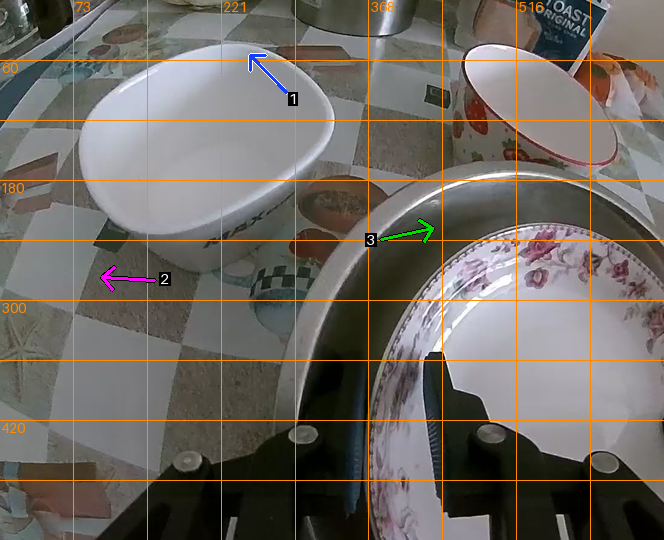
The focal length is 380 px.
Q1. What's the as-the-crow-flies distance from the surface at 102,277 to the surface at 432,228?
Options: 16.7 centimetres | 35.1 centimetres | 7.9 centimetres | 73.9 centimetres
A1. 16.7 centimetres

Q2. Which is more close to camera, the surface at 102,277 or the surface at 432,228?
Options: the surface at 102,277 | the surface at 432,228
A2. the surface at 432,228

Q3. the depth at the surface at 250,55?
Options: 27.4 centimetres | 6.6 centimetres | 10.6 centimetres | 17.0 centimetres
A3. 17.0 centimetres

